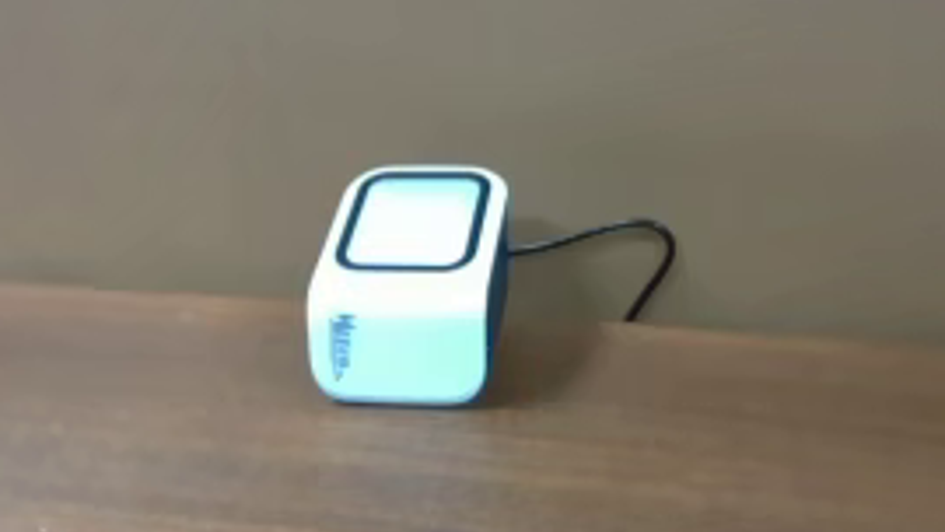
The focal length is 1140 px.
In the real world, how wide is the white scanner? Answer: about 9.6 cm
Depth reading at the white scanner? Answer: about 54.8 cm
